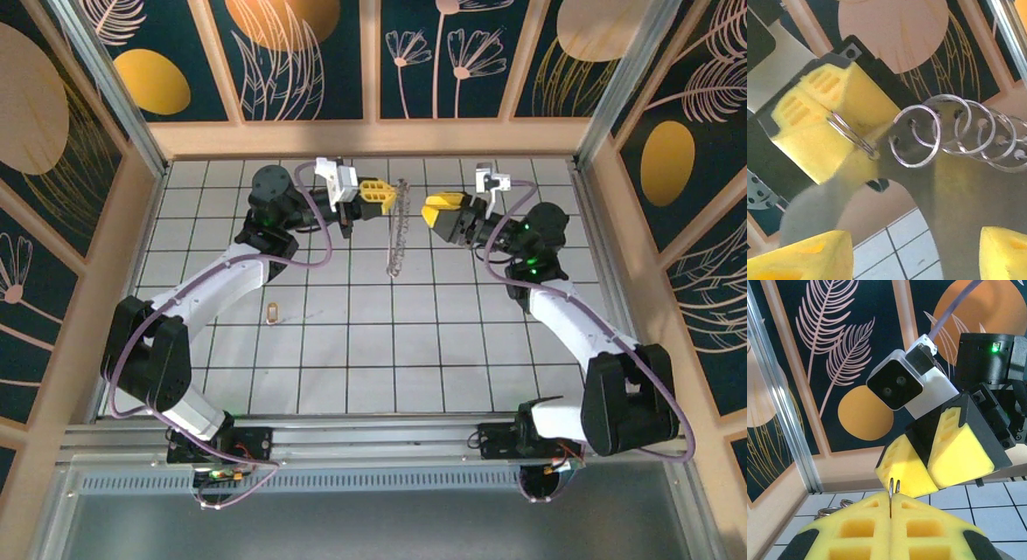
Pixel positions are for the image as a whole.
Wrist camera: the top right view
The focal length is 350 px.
Prompt: Depth of the spot at (787, 96) from the viewer? I need it in cm. Round it.
Response: 18cm

Prompt: What's the extra depth of the spot at (877, 255) beyond the spot at (894, 82)? I need it in cm. Round it.
Response: 51cm

Prompt: Which is nearer to us in this shot, the spot at (919, 89) or the spot at (782, 191)?
Response: the spot at (782, 191)

Prompt: What distance is the spot at (814, 12) from the camera at? I need it in cm. Round it.
Response: 74cm

Prompt: Tell me the distance from the camera to the spot at (975, 89). I need it in cm. Round it.
Response: 85cm

Prompt: Kindly provide the distance between the spot at (877, 255) and the spot at (787, 96). I need it in cm. Round it.
Response: 61cm

